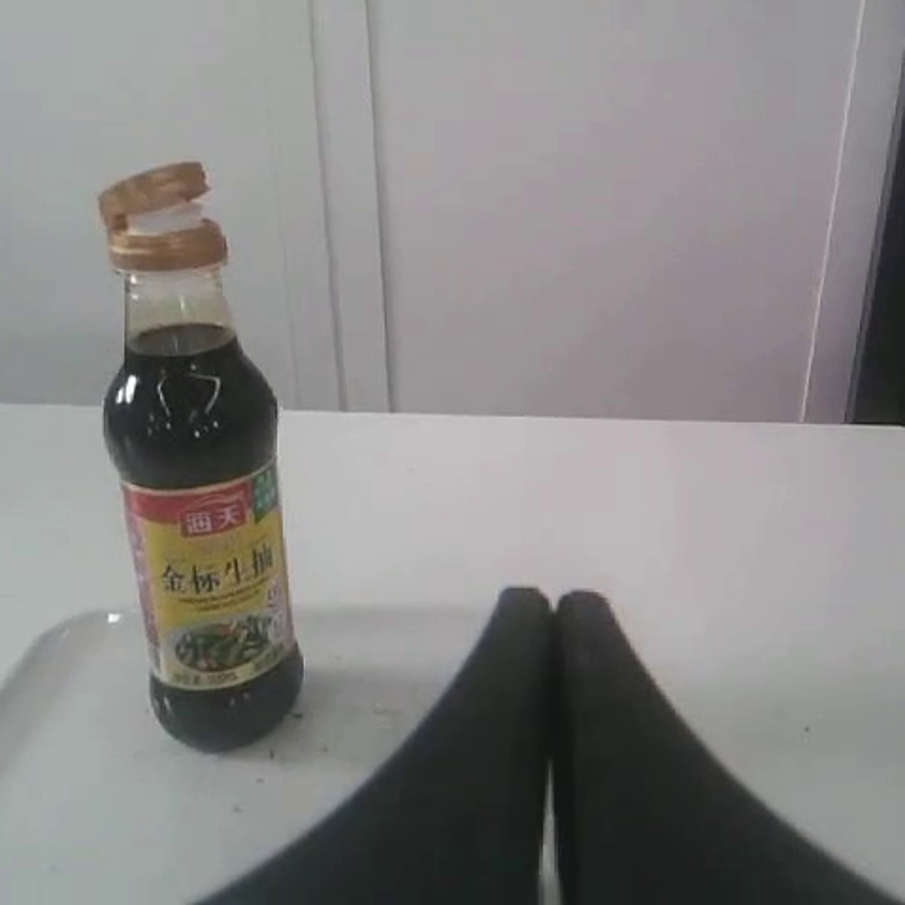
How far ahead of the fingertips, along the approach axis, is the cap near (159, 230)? About 24.3 centimeters.
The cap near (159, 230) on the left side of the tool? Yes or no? Yes.
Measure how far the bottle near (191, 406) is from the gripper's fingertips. About 27.6 centimeters.
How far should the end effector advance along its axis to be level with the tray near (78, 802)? About 20.9 centimeters.
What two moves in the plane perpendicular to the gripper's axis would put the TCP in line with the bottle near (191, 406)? Left 13.5 centimeters and down 5.0 centimeters.
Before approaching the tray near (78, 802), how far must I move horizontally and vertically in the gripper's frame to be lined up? Left 19.4 centimeters and down 21.5 centimeters.
